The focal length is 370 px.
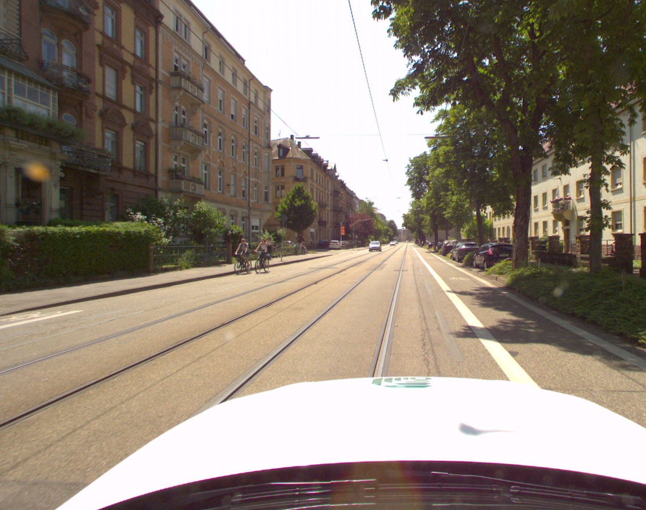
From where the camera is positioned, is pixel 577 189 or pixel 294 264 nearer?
pixel 294 264

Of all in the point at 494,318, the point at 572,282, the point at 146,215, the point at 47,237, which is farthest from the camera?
the point at 146,215

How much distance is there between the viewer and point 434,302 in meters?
8.61

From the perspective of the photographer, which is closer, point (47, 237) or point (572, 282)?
point (572, 282)

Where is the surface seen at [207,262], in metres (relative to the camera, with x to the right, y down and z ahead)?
(-6.27, 0.40, 22.80)

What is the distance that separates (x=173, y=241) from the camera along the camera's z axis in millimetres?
22213

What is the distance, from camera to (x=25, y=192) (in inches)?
774

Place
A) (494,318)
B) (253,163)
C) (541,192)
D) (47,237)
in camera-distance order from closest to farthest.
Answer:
1. (494,318)
2. (47,237)
3. (541,192)
4. (253,163)

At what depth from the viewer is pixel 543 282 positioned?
8.99m

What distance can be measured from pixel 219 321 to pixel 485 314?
208 inches

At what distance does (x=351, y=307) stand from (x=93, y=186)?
1954 cm

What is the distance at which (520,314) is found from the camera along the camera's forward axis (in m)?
6.94

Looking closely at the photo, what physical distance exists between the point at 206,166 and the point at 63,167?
47.2 ft

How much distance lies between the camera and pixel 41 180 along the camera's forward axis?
18573mm

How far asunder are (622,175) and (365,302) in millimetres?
23431

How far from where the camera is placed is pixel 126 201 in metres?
25.6

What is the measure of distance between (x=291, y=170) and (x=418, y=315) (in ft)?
195

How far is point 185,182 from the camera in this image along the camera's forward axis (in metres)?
29.7

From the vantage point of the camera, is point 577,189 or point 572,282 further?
point 577,189

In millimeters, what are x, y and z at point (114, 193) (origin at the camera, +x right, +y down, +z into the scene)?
(-12058, -3720, 24884)

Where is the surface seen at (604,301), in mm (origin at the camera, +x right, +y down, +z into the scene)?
(5130, 863, 5864)

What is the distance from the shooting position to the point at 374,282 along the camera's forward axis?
43.8ft

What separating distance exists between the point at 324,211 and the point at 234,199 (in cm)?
3956
